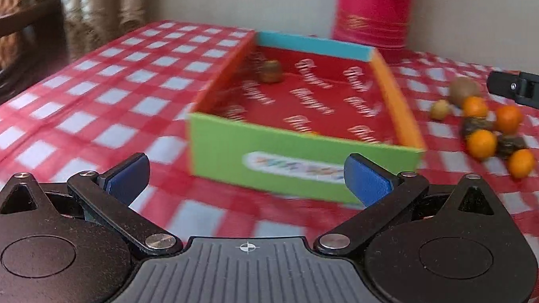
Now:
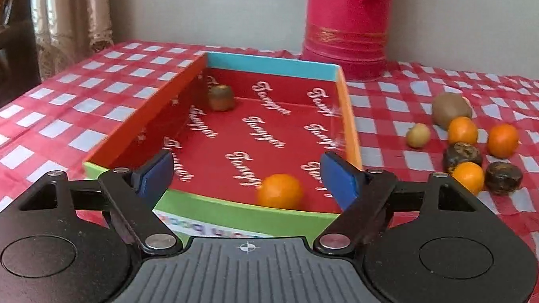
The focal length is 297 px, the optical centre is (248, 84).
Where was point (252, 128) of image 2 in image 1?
[300, 98]
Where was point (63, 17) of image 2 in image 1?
out of view
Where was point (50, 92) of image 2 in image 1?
[96, 65]
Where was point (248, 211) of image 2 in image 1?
[340, 146]
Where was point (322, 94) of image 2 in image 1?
[359, 72]
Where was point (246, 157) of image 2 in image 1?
[302, 121]
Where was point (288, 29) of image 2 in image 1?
[316, 16]
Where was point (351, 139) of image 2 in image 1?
[396, 102]
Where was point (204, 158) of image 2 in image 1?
[266, 120]
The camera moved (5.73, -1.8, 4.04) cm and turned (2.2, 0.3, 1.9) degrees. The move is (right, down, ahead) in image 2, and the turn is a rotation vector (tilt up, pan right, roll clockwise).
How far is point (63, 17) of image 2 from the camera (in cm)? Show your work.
In image 1: out of view, so can't triangulate
Estimated depth ≈ 54.3 cm
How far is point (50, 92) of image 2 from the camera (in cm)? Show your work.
In image 1: (96, 65)
Lens distortion: too large to triangulate
Estimated depth ≈ 36.6 cm
